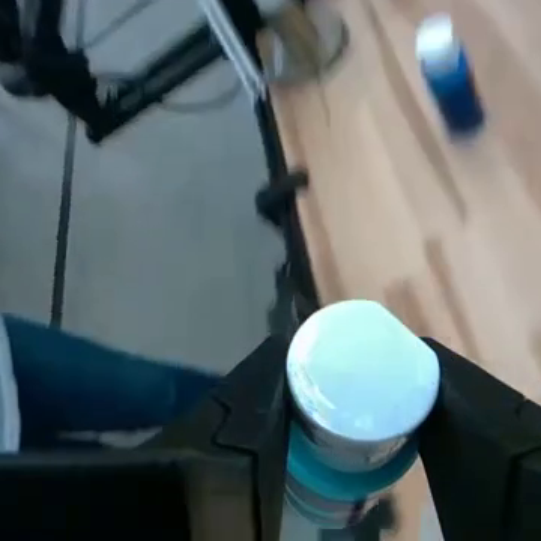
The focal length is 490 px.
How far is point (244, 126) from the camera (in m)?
1.944
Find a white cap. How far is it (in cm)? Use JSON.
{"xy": [361, 365], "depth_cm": 8.4}
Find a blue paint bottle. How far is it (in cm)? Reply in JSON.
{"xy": [442, 54], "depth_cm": 34.0}
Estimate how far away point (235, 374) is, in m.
0.083
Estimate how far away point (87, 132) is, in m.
0.699
